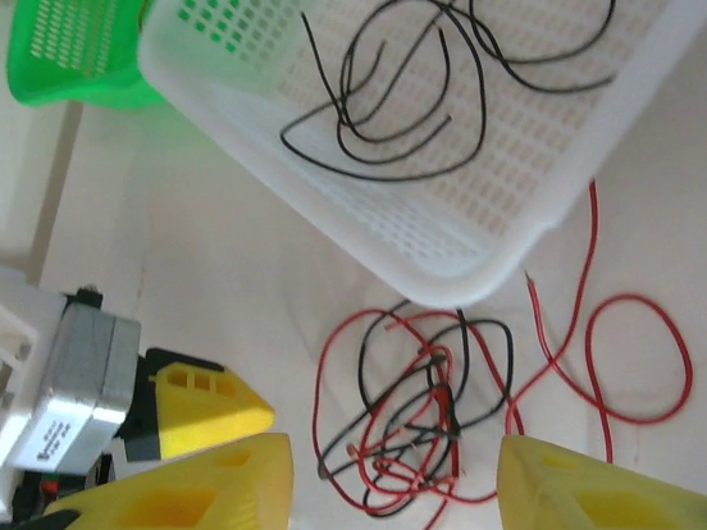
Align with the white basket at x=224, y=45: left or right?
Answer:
Left.
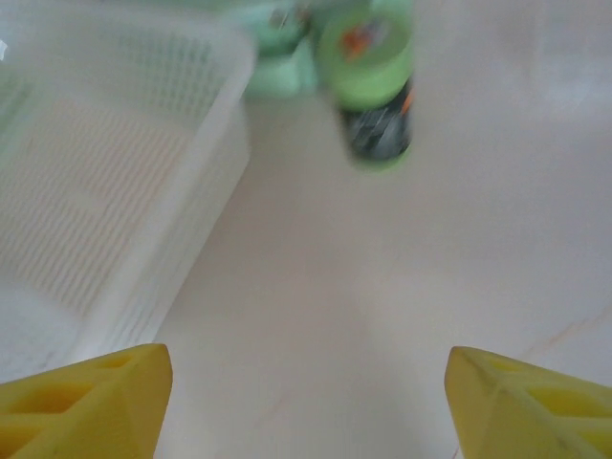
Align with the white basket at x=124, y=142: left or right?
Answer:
Left.
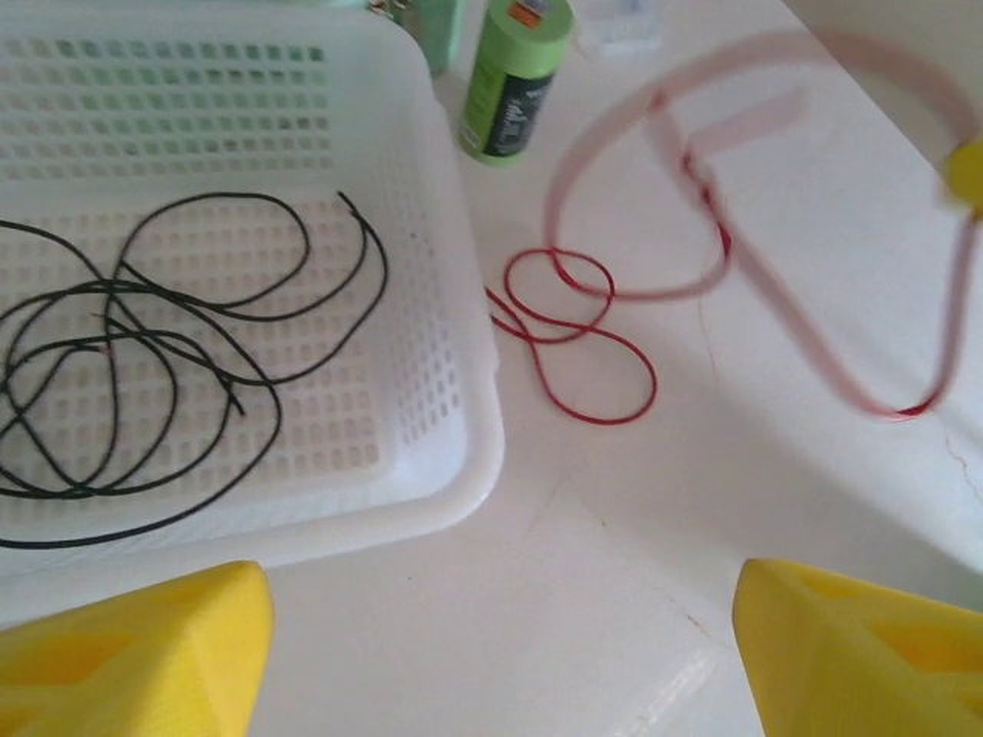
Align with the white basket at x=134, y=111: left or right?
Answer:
Left.
